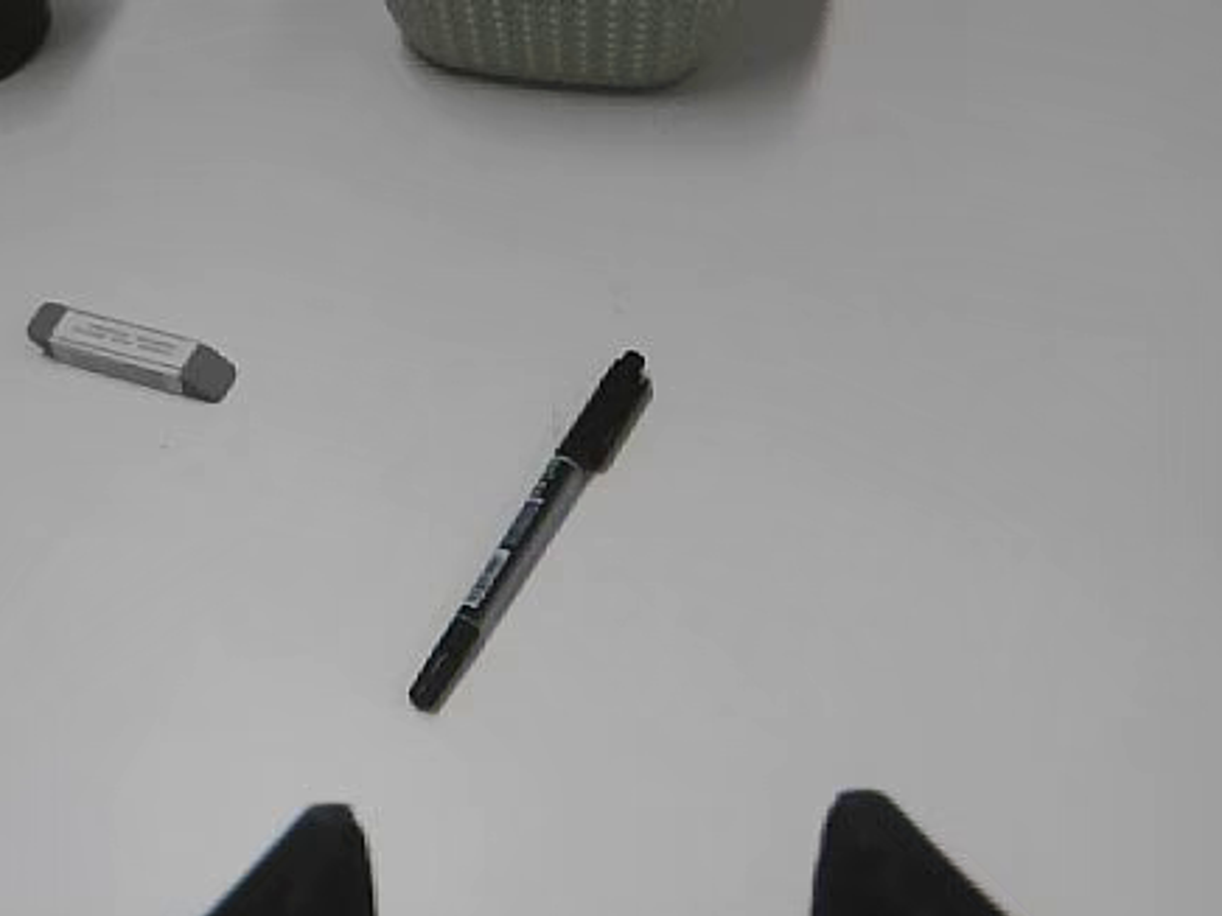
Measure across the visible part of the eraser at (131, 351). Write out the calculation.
Physical size ≈ 6.7 cm
Edge pixels: (29, 324), (234, 380)
Size in pixels = sqrt((234 - 29)^2 + (380 - 324)^2) = 213 px
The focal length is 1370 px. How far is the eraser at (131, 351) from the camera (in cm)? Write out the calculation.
Distance = focal length * physical size / size in pixels = 1370 * 6.7 / 213 = 43.1 cm
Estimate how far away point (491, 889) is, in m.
0.360
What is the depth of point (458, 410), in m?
0.440
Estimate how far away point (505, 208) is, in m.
0.486
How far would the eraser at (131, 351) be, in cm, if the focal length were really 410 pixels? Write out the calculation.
Distance = focal length * physical size / size in pixels = 410 * 6.7 / 213 = 12.9 cm
